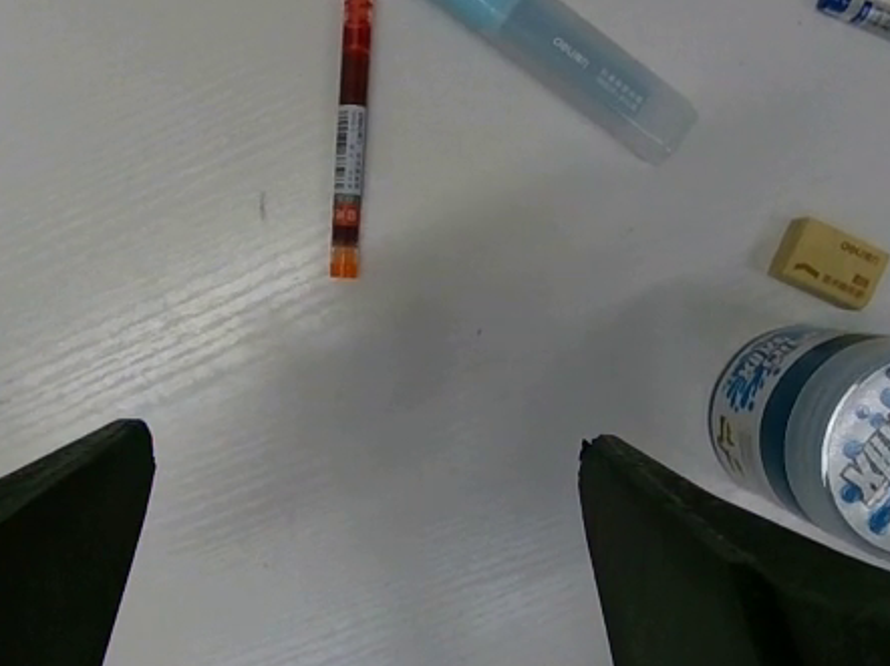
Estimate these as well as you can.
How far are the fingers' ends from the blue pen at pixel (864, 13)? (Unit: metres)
Approximately 0.247 metres.
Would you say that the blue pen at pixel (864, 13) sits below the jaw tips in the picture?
No.
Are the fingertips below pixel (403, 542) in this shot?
No.
